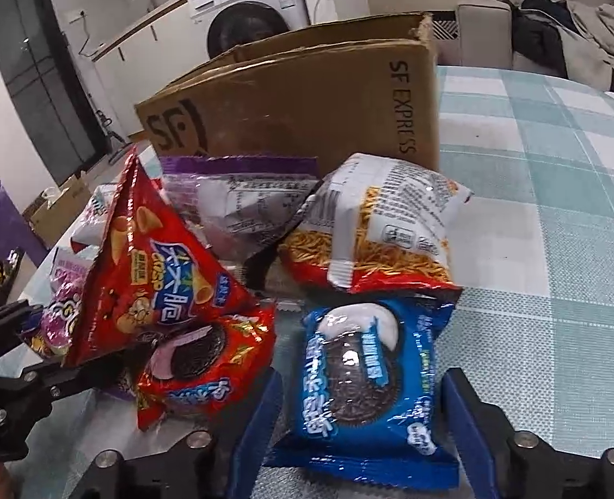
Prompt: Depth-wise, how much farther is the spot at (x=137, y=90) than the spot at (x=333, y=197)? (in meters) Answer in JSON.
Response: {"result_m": 2.159}

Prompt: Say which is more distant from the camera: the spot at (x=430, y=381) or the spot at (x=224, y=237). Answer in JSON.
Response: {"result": "spot at (x=224, y=237)"}

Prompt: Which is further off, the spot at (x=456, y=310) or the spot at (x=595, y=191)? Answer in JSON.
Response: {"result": "spot at (x=595, y=191)"}

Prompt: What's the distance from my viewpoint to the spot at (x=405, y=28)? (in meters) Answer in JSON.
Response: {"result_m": 0.257}

